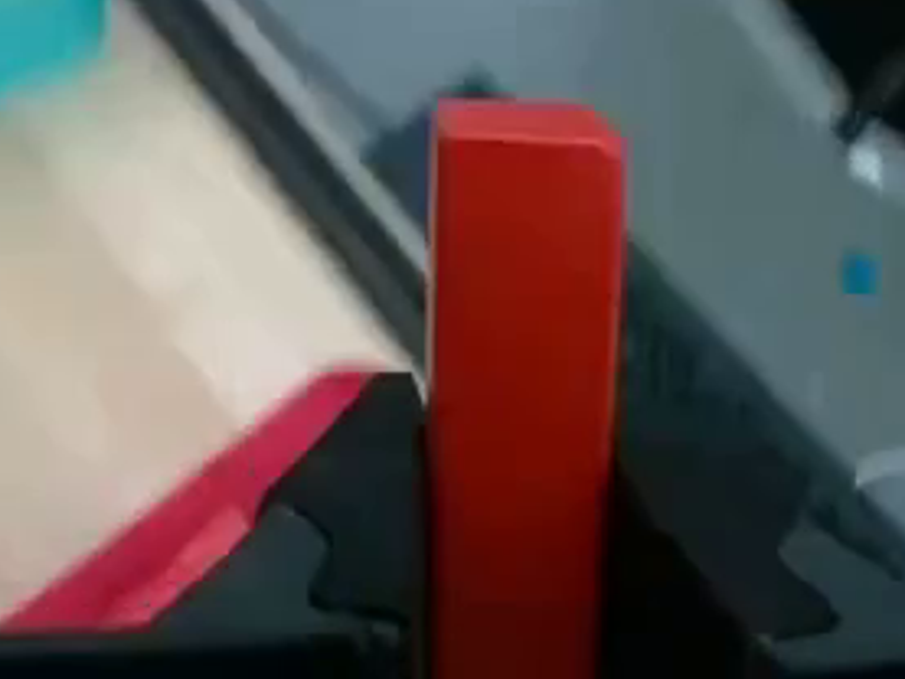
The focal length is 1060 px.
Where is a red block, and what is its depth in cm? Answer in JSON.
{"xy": [524, 409], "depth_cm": 8.1}
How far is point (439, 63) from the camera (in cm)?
147.0
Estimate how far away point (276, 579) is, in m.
0.063
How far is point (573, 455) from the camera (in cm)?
8.1
